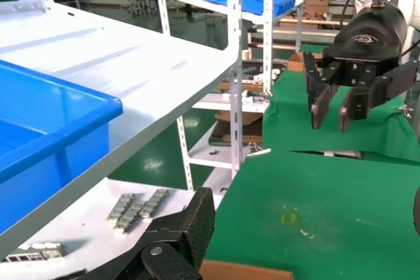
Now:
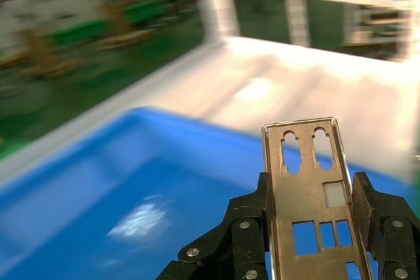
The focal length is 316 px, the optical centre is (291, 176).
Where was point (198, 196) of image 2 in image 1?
out of view
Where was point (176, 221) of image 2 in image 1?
out of view
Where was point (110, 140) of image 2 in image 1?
out of view
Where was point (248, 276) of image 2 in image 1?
on the gripper
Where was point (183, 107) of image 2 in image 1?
out of view
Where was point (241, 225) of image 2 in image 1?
on the gripper
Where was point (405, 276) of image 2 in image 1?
on the gripper
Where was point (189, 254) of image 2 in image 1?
on the gripper
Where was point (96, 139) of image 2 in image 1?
out of view
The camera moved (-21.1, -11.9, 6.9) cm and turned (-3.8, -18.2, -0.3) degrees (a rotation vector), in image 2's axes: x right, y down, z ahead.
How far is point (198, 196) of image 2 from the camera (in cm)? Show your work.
Match in image 1: out of view, so can't triangulate
Estimated depth ≈ 40.8 cm
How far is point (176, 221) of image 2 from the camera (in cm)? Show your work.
Match in image 1: out of view, so can't triangulate
Estimated depth ≈ 38.1 cm
